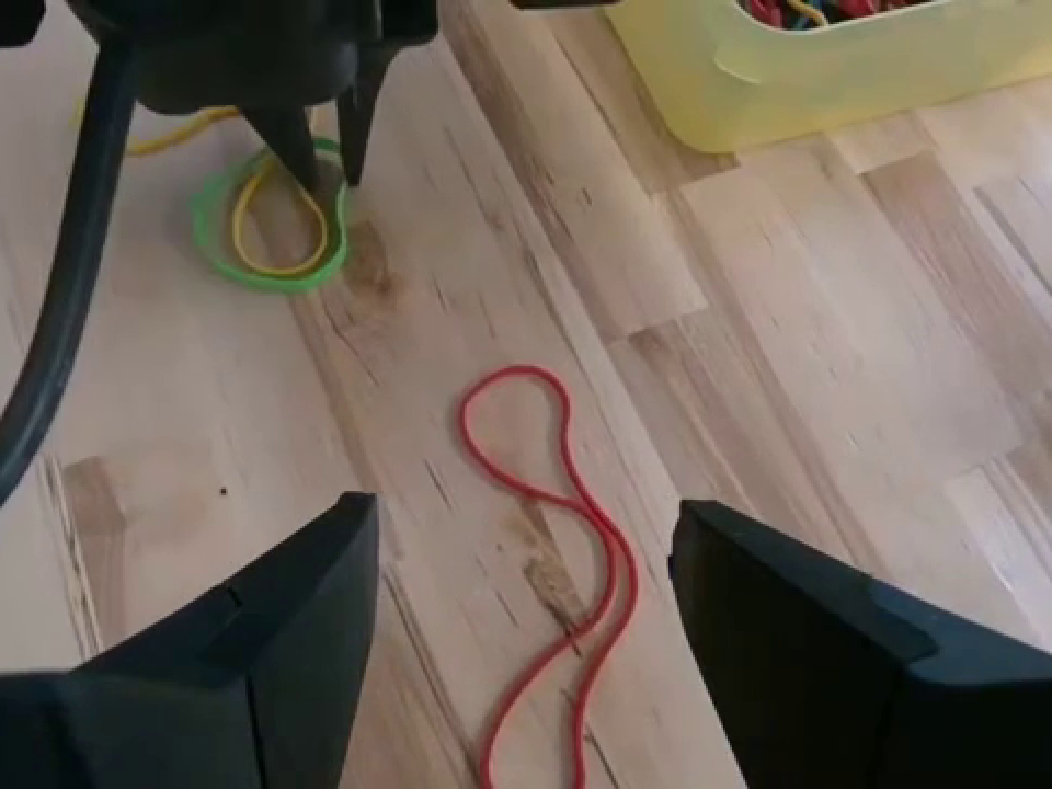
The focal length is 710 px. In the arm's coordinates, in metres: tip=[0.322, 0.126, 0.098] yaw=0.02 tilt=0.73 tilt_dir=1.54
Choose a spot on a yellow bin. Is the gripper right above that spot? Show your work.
Yellow bin: at (752, 84)
Going straight down, the gripper lands at: (486, 592)
Offset right in the image ≈ 0.085 m
Offset up in the image ≈ 0.158 m
Image right, in the arm's axes = (cos(yaw), sin(yaw)) = (cos(0.02), sin(0.02)) = (1.000, 0.020)
Image up, in the arm's axes = (-sin(yaw), cos(yaw)) = (-0.020, 1.000)
Move = offset right * image right + offset up * image up = 0.085 * (1.000, 0.020) + 0.158 * (-0.020, 1.000) = (0.082, 0.160) m
Goal = tip + move = (0.322, 0.126) + (0.082, 0.160) = (0.404, 0.286) m
Length of the move = sqrt(0.082^2 + 0.160^2) = 0.180 m
Lined up (within 0.02 m)? 0.180 >= 0.02, so no
